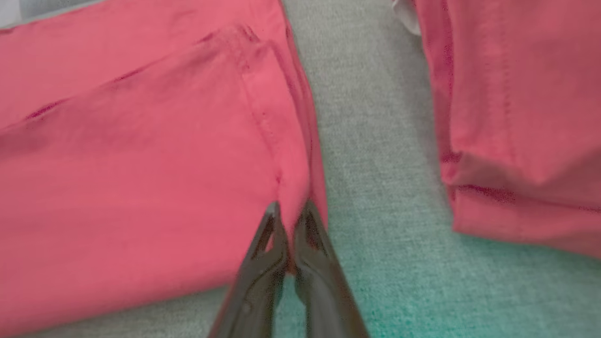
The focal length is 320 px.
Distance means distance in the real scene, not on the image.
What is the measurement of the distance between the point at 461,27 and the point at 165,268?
4.59 inches

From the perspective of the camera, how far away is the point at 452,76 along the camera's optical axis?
3.80 inches

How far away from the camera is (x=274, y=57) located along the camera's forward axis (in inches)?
5.36

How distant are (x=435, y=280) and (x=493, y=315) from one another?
0.057 ft

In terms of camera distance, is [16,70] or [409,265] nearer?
[409,265]

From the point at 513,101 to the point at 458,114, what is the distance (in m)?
0.015

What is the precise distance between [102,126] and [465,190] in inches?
5.59

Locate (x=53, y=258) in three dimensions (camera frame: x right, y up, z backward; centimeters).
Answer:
(-8.7, -3.1, -10.6)

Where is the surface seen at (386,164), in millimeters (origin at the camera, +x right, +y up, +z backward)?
(32, 2, -121)

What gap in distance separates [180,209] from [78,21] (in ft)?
0.570

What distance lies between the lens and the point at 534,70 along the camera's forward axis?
93 millimetres

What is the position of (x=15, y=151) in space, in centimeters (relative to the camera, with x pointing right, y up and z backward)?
(-12.7, 0.8, -13.5)

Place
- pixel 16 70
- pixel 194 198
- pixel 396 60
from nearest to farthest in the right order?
pixel 194 198 → pixel 396 60 → pixel 16 70

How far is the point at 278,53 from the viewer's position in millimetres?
143

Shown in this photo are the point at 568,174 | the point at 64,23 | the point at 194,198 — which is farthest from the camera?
the point at 64,23

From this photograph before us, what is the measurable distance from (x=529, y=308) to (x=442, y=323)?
26 millimetres

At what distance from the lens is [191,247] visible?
0.340 ft

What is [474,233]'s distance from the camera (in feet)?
0.320

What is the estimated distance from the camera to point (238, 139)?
124mm

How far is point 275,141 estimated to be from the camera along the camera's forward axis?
11.9cm

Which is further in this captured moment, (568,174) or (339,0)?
(339,0)

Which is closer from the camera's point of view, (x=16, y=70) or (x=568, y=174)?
(x=568, y=174)

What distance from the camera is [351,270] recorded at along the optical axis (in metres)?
0.101
